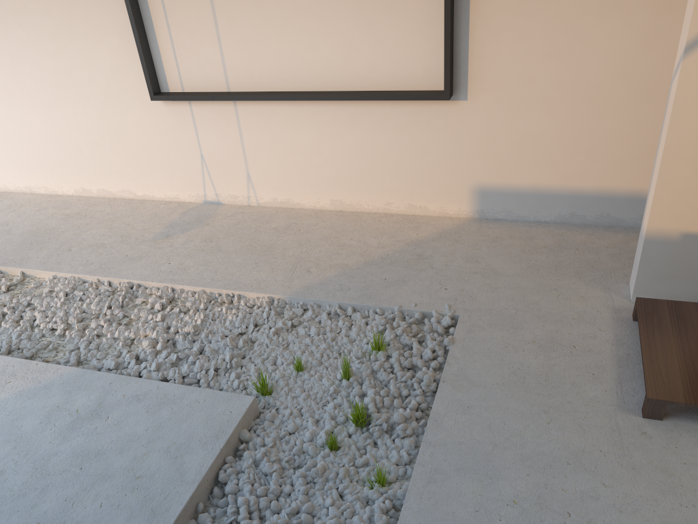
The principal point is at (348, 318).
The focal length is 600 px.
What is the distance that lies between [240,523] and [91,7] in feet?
11.2

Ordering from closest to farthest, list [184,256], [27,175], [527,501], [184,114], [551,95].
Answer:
[527,501] < [551,95] < [184,256] < [184,114] < [27,175]

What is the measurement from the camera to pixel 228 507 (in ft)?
6.84

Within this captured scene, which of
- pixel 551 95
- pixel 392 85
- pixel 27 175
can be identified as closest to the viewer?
pixel 551 95

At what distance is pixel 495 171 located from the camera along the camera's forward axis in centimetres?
359

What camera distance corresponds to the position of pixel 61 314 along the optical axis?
3300 mm

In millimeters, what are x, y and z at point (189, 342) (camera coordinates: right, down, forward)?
(-786, 115, 2972)

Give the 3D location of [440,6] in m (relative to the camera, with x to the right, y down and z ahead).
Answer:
(0.48, -1.64, 3.17)

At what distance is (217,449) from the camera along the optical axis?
7.39 feet

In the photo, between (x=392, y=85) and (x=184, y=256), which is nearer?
(x=392, y=85)

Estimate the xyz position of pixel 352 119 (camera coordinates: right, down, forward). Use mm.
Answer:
(19, -1218, 3685)

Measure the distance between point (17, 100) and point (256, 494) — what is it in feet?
12.4

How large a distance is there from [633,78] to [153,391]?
111 inches

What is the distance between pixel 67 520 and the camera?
80.2 inches

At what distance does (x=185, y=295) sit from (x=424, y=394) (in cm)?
156

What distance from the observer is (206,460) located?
2210mm

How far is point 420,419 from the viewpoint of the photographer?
2449 millimetres

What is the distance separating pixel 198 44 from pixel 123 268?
145 centimetres

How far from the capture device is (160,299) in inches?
134

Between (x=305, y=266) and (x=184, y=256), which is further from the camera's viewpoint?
(x=184, y=256)

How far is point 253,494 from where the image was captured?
2.14 m

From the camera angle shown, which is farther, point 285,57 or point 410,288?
point 285,57

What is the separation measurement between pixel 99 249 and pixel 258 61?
61.4 inches
